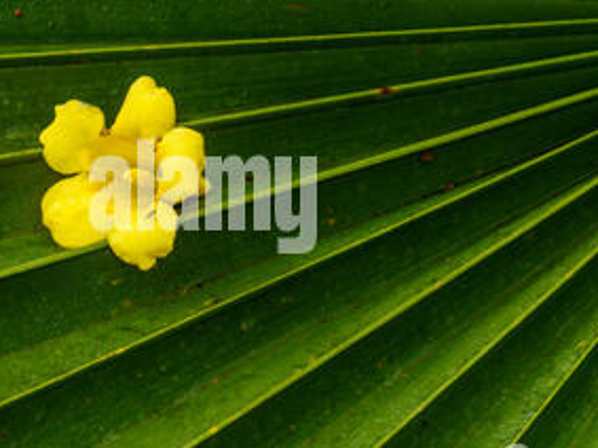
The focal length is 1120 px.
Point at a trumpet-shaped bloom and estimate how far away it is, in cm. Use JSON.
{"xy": [121, 174], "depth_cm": 29.3}
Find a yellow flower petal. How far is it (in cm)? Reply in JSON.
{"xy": [70, 136], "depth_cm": 28.1}
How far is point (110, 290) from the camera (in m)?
0.287
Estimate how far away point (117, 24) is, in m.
0.291
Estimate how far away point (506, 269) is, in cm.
30.7
